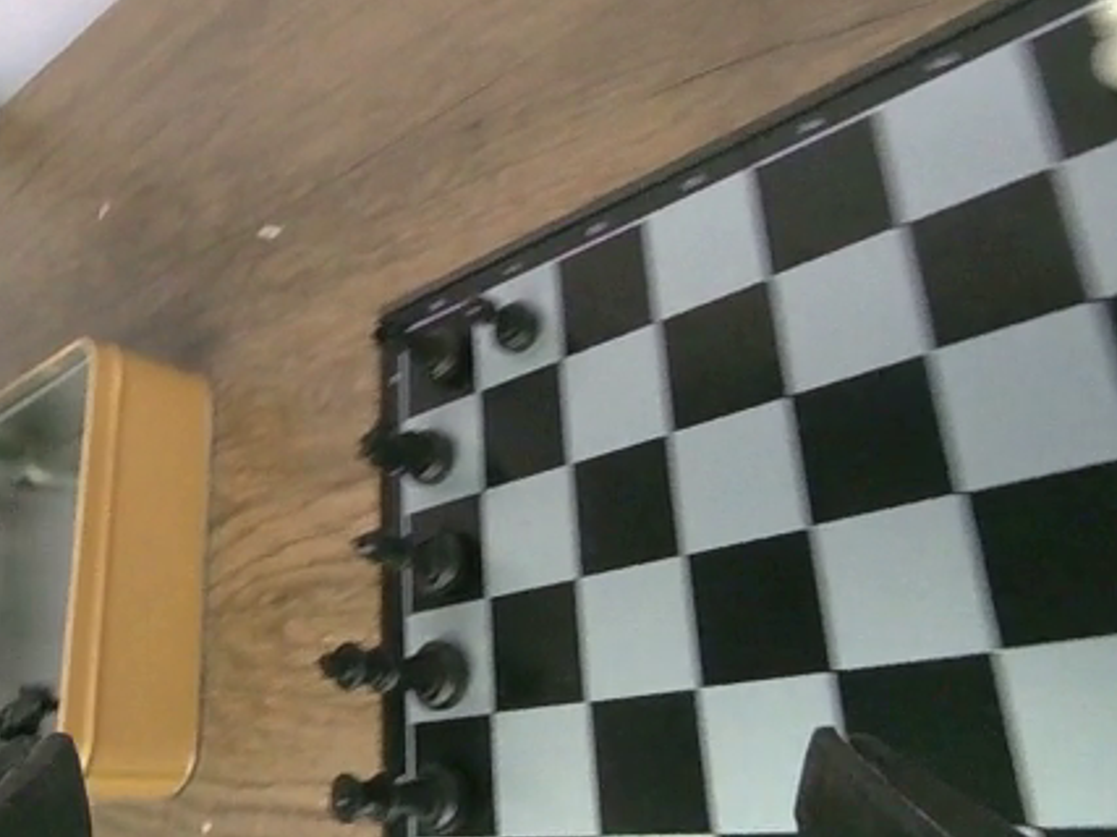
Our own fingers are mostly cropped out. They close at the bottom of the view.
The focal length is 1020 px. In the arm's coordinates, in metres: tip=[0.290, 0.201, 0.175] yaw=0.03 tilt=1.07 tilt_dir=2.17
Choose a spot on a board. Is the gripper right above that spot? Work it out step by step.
Board: at (848, 508)
Where the gripper would land: (980, 824)
Offset right in the image ≈ -0.014 m
Offset up in the image ≈ 0.064 m
Image right, in the arm's axes = (cos(yaw), sin(yaw)) = (cos(0.03), sin(0.03)) = (1.000, 0.030)
Image up, in the arm's axes = (-sin(yaw), cos(yaw)) = (-0.030, 1.000)
Move = offset right × image right + offset up × image up = -0.014 × (1.000, 0.030) + 0.064 × (-0.030, 1.000) = (-0.016, 0.064) m
New position = tip + move = (0.290, 0.201) + (-0.016, 0.064) = (0.274, 0.265) m
Length of the move = √((-0.016)² + 0.064²) = 0.066 m
Lined up (within 0.02 m)? 0.066 ≥ 0.02, so no
